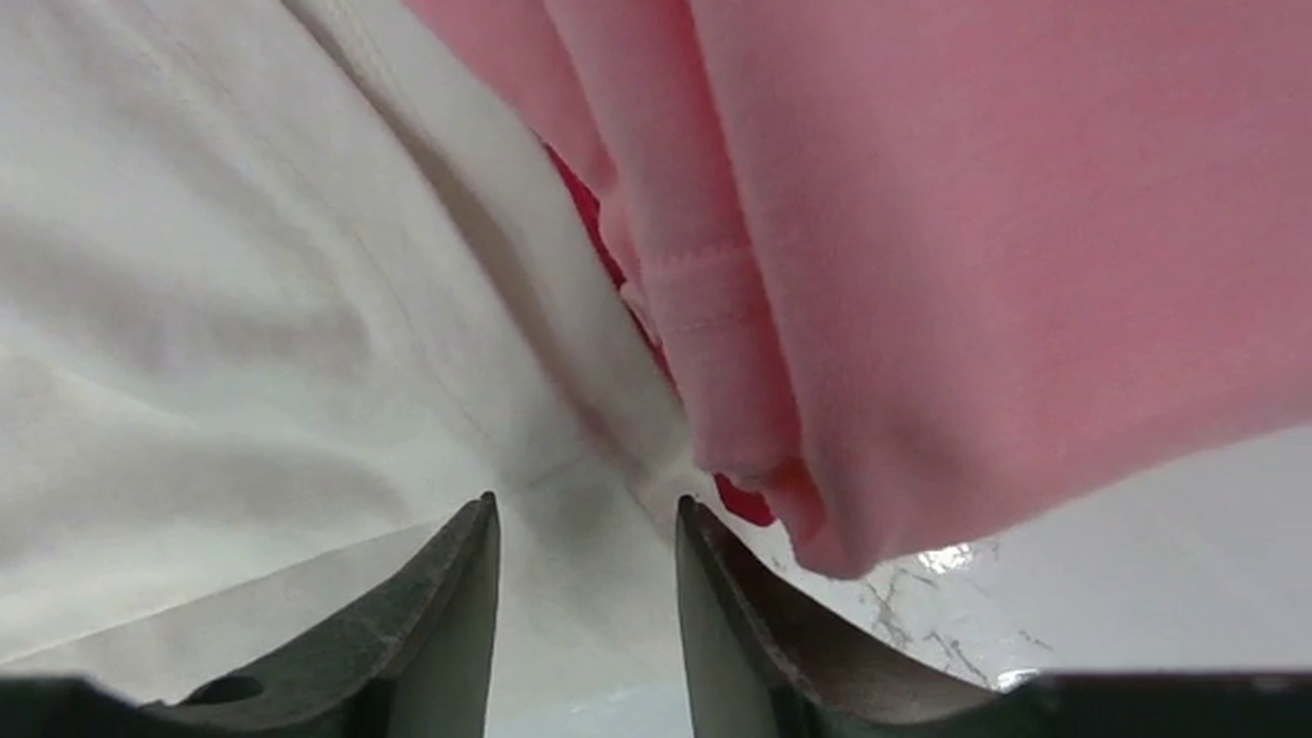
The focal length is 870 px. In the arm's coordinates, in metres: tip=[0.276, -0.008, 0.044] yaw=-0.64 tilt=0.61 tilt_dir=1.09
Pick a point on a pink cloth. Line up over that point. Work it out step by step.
Pink cloth: pixel (939, 145)
Where the gripper would land: (603, 460)
Offset right in the picture ~ 0.038 m
Offset up in the picture ~ 0.061 m
Picture right, in the arm's axes = (cos(yaw), sin(yaw)) = (cos(-0.64), sin(-0.64)) = (0.802, -0.597)
Picture up, in the arm's axes = (-sin(yaw), cos(yaw)) = (0.597, 0.802)
Move = offset right * picture right + offset up * picture up = 0.038 * (0.802, -0.597) + 0.061 * (0.597, 0.802) = (0.067, 0.026) m
Target = tip + move = (0.276, -0.008) + (0.067, 0.026) = (0.343, 0.018) m
Distance to move = sqrt(0.067**2 + 0.026**2) = 0.072 m
Lined up already (within 0.02 m)? 0.072 >= 0.02, so no
